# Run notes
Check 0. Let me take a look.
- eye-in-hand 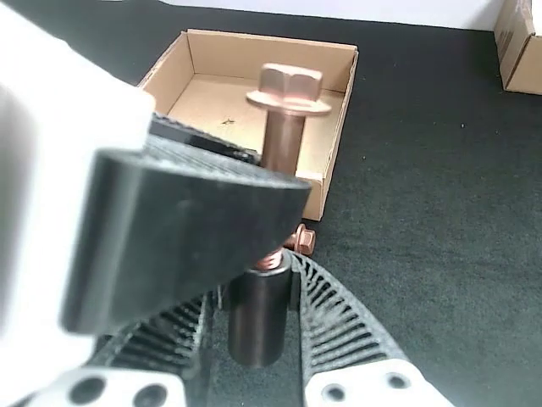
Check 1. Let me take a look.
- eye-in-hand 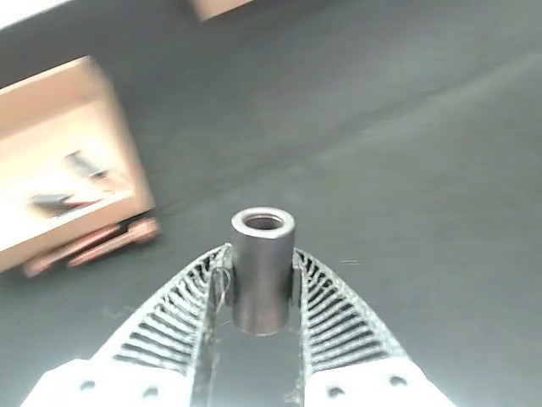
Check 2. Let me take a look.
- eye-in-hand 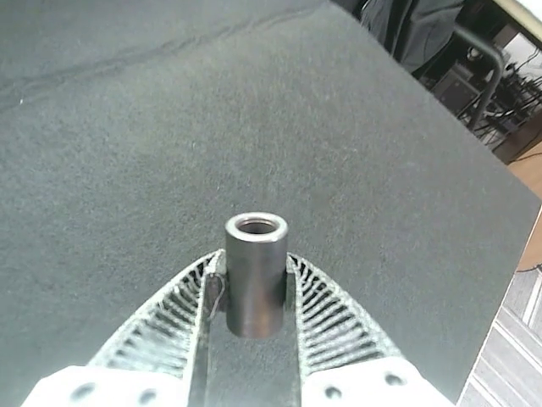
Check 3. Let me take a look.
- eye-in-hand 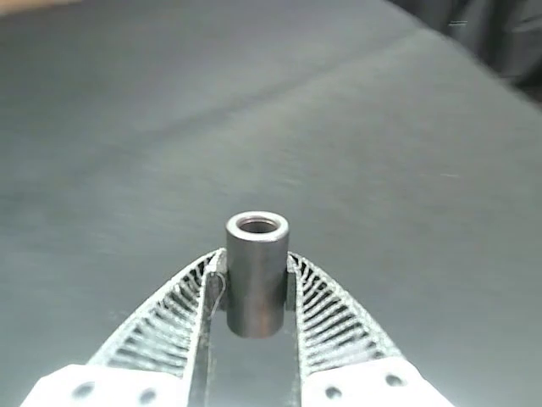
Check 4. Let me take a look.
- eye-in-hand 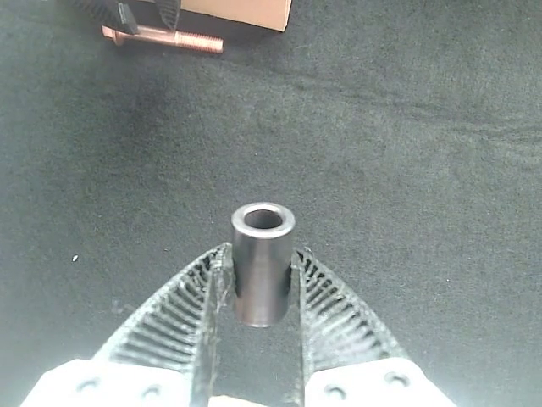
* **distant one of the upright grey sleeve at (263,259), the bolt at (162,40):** the bolt
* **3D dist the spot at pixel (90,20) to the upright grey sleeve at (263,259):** 23 cm
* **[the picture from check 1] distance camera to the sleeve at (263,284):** 12 cm
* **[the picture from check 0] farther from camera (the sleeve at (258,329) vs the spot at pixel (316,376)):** the sleeve at (258,329)
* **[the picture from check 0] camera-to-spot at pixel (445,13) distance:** 41 cm
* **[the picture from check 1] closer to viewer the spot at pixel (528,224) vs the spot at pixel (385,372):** the spot at pixel (385,372)
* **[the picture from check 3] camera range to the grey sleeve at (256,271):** 12 cm
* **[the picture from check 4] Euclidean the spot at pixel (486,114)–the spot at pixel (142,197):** 24 cm
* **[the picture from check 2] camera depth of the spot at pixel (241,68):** 30 cm
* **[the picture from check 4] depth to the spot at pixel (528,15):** 27 cm
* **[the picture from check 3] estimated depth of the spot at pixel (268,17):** 38 cm
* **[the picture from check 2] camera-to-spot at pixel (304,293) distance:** 11 cm
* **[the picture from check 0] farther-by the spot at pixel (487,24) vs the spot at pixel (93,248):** 35 cm
